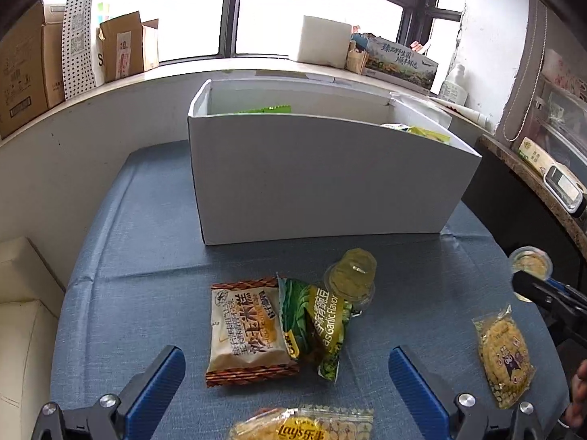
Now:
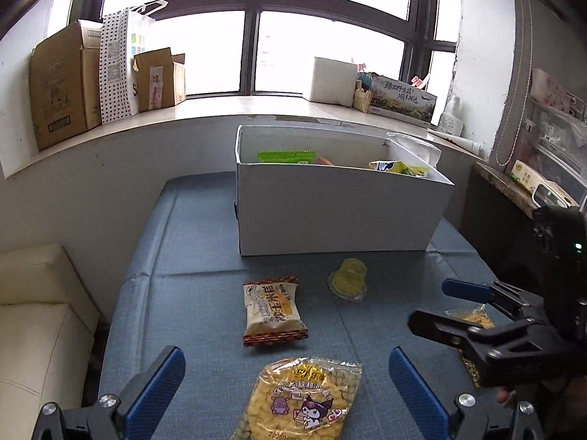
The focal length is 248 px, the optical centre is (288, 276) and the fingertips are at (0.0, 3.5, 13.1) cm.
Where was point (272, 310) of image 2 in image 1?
[246, 335]
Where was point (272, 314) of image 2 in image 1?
[246, 341]
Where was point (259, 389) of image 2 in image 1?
out of view
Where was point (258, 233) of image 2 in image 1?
[225, 212]
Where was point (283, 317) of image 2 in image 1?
[262, 346]
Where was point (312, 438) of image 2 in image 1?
out of view
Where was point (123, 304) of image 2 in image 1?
[64, 322]
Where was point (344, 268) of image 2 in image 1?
[346, 261]
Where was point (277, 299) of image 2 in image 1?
[255, 317]
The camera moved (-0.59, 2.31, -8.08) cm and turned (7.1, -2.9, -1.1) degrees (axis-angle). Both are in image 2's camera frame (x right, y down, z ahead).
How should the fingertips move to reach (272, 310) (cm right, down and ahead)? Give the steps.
Match in image 1: (246, 335)
Lens distortion: small
Without the rotation = (246, 335) rotated by (-7.1, 2.9, 1.1) degrees = (256, 367)
Disparity in y = 367 - 310 = 57 px
Pixels from centre = 367 - 276 = 91 px
Depth = (focal length × move down - pixels from centre × move ahead) / disparity = (248 × 2.31 - 91 × (-8.08)) / 57 = (572.88 - (-735.28)) / 57 = 1308.16 / 57 = 23.0 cm
Right of the camera = (x - centre x) × depth / focal length = (272 - 288) × 23.0 / 248 = -1.5 cm
Down from the camera = (y - centre y) × depth / focal length = (310 - 276) × 23.0 / 248 = 3.2 cm
From the fingertips = (right, down, depth) - fingertips = (-1.5, 3.2, 23.0) - (0.0, 3.5, 13.1) = (-1.5, -0.3, 9.9) cm
Is that point where the fingertips would close? no
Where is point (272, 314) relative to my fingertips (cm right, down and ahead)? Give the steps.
Match in image 1: (246, 341)
Lens distortion: small
Without the rotation = (246, 341) rotated by (-7.1, 2.9, 1.1) degrees = (256, 374)
Disparity in y = 374 - 314 = 60 px
Pixels from centre = 374 - 276 = 98 px
Depth = (focal length × move down - pixels from centre × move ahead) / disparity = (248 × 2.31 - 98 × (-8.08)) / 60 = (572.88 - (-791.84)) / 60 = 1364.72 / 60 = 22.7 cm
Right of the camera = (x - centre x) × depth / focal length = (272 - 288) × 22.7 / 248 = -1.5 cm
Down from the camera = (y - centre y) × depth / focal length = (314 - 276) × 22.7 / 248 = 3.5 cm
From the fingertips = (right, down, depth) - fingertips = (-1.5, 3.5, 22.7) - (0.0, 3.5, 13.1) = (-1.5, 0.0, 9.6) cm
Is that point where the fingertips would close? no
